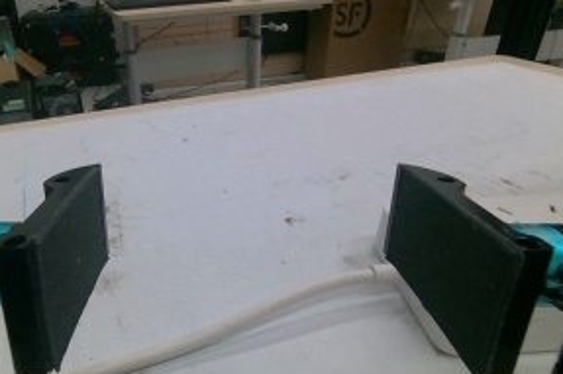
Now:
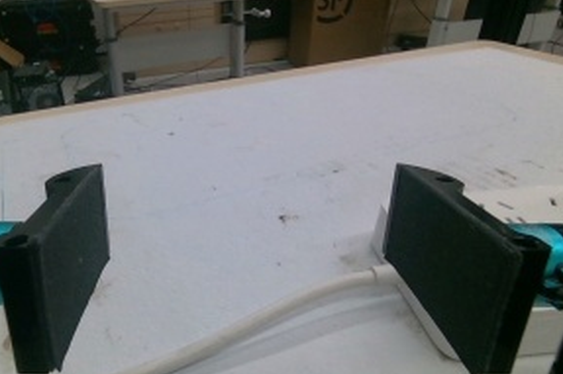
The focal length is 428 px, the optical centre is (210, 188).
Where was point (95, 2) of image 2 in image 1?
[116, 16]
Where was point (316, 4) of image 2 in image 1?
[334, 19]
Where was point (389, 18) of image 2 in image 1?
[407, 33]
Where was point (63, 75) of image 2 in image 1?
[83, 85]
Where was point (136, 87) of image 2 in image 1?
[154, 98]
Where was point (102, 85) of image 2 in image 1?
[121, 96]
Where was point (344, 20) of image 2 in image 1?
[361, 35]
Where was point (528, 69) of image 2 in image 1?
[541, 83]
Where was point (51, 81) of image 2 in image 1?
[72, 91]
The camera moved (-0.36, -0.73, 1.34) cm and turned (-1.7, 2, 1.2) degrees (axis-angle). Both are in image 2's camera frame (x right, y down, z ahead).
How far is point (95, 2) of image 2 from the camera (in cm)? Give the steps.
In image 1: (116, 16)
Lens distortion: small
Corrected for the turn = (116, 16) rotated by (1.7, -2, -1.2) degrees = (95, 2)
Parallax in x = 95 - 95 = 0 px, too small to triangulate
Estimated depth ≈ 131.9 cm
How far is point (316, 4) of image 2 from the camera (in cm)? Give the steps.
In image 1: (334, 19)
Lens distortion: small
Corrected for the turn = (334, 19) rotated by (1.7, -2, -1.2) degrees = (316, 3)
Parallax in y = 3 - 4 = -1 px, too small to triangulate
Estimated depth ≈ 244.1 cm
